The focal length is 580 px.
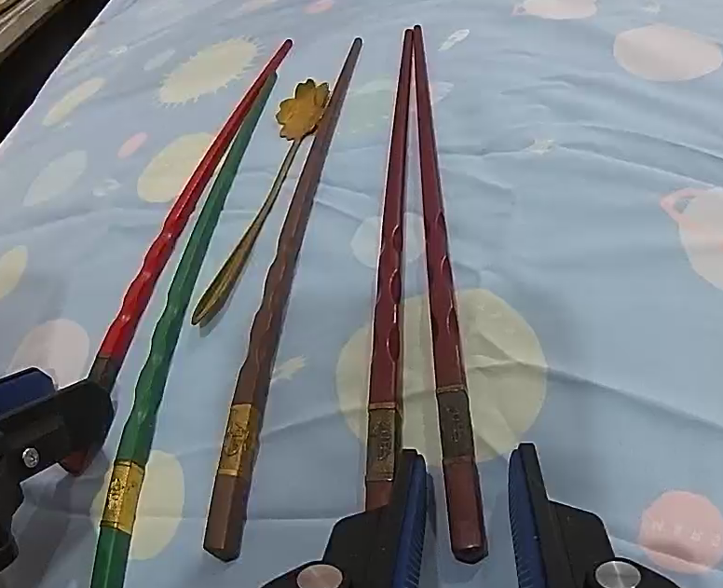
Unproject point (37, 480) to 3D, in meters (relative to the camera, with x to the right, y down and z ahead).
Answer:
(-0.111, 0.058, 0.164)

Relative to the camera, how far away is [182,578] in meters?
0.129

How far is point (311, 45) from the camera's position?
28.8 cm

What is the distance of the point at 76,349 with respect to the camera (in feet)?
0.640

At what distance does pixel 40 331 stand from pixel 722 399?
237 mm

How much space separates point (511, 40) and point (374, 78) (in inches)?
2.51

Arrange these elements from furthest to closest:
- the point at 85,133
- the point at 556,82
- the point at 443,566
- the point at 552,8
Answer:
the point at 85,133
the point at 552,8
the point at 556,82
the point at 443,566

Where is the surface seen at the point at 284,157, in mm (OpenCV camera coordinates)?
(-32, -54, 225)

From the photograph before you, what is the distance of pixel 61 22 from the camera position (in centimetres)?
56.3

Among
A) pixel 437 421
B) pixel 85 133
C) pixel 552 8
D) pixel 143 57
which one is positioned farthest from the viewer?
pixel 143 57

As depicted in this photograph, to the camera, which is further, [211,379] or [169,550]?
[211,379]

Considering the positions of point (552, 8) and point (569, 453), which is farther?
point (552, 8)

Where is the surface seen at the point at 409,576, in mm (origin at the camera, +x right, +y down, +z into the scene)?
(6, 43, 80)

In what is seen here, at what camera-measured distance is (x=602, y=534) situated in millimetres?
78

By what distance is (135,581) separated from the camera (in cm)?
13.2

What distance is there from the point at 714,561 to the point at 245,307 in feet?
0.480

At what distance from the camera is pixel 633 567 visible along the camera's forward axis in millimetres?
67

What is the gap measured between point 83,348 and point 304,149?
4.45 inches

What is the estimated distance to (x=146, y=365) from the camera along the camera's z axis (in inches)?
6.93

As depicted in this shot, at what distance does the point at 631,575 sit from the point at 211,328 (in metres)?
0.143

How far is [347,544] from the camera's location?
3.37 inches

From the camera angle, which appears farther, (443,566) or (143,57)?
(143,57)

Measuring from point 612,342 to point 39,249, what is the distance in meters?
0.252
